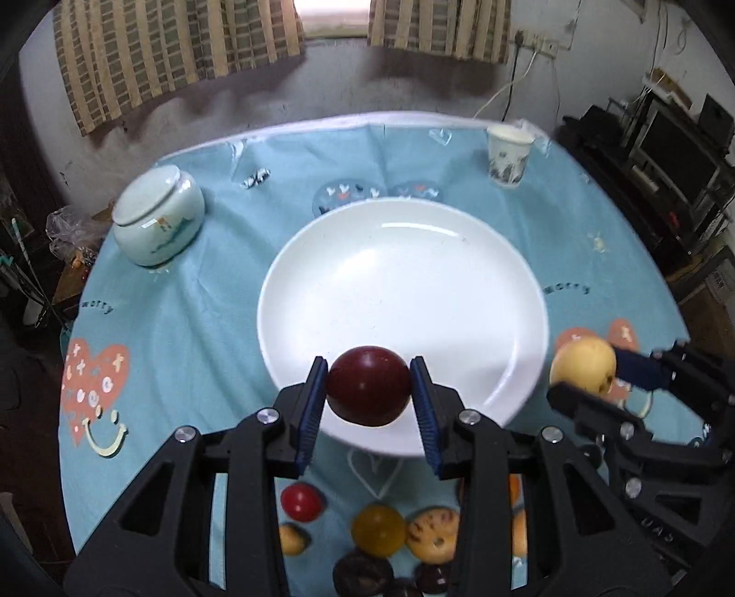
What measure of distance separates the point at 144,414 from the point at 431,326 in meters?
0.289

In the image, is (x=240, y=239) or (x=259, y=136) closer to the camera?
(x=240, y=239)

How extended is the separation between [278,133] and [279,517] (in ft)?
1.789

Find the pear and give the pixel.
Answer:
(584, 368)

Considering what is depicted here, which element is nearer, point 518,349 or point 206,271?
point 518,349

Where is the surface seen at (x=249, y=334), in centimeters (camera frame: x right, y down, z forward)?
(-10.8, 3.9, 24.0)

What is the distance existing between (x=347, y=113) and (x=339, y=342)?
2.990ft

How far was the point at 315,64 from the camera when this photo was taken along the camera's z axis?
0.673 meters

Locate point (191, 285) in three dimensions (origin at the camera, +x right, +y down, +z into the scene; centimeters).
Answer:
(-19.0, -0.6, 26.2)

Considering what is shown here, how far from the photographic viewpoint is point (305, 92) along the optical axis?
753 mm

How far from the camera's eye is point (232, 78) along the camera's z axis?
0.640 m

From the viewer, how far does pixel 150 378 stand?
8.14 inches

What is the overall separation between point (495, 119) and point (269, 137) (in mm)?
917

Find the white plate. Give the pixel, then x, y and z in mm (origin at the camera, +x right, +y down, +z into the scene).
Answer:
(404,285), at (35, -5, 267)

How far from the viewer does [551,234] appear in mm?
312

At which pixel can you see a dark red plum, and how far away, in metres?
[368, 385], 0.109 metres

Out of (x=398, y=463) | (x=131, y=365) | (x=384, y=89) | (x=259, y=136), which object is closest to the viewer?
(x=398, y=463)

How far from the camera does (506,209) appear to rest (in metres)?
0.335

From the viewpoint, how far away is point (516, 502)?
0.156 metres

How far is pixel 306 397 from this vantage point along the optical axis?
0.288 ft
